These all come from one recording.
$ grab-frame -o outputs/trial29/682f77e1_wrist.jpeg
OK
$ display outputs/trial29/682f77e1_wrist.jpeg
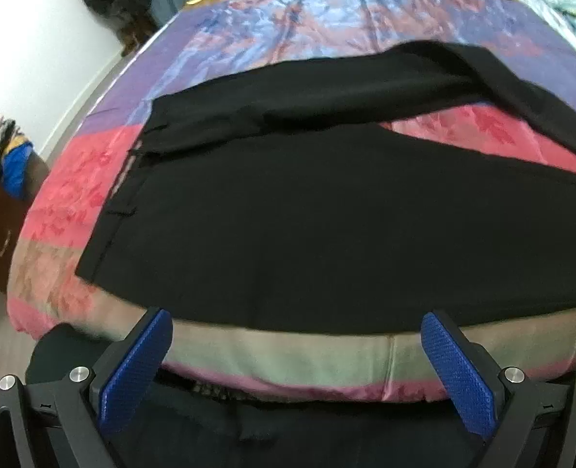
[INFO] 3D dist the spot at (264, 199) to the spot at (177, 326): 15.0 cm
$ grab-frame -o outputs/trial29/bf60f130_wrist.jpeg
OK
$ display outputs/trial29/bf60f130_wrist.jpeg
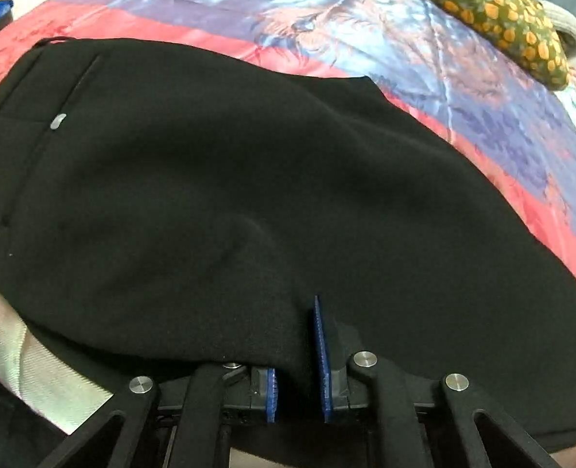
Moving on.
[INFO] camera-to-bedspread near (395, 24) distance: 39.4 cm
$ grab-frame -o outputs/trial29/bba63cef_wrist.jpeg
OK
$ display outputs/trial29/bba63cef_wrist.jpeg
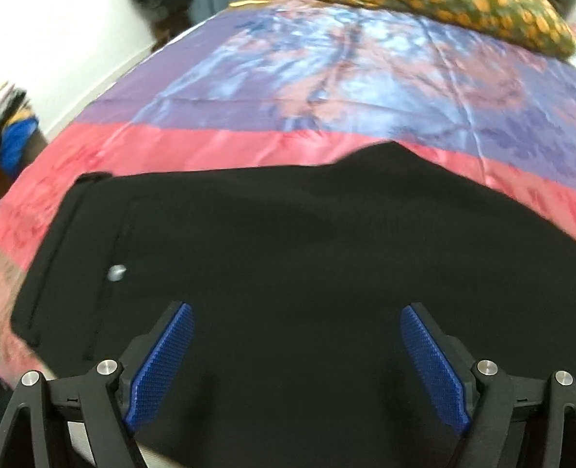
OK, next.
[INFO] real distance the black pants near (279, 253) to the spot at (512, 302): 16.6 cm
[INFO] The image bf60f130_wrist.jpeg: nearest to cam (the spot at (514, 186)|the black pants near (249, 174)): the black pants near (249, 174)
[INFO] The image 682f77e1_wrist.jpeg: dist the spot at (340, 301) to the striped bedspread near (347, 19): 61.0 cm
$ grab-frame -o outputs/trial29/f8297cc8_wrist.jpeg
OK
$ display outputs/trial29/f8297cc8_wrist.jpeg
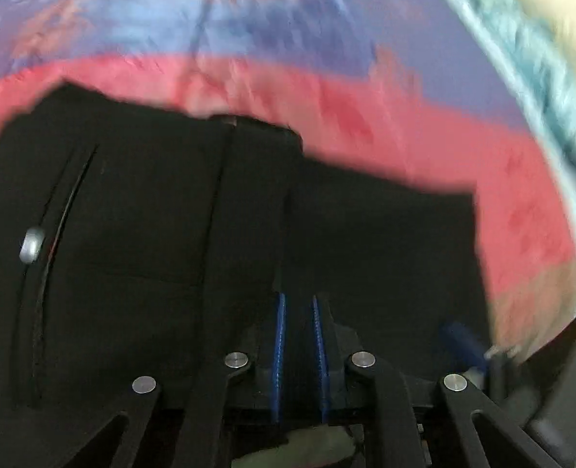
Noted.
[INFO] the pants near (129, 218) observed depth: 11.4 cm
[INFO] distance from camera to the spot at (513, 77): 48.3 cm
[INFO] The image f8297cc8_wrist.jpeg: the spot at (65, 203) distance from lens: 11.2 cm
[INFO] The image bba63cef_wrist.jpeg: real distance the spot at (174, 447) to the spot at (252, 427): 5.0 cm
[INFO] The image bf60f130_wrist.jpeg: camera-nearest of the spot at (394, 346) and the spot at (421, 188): the spot at (394, 346)
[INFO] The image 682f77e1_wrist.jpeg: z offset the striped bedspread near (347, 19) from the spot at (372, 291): 29.5 cm
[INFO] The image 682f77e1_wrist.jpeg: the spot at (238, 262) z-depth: 26.9 cm
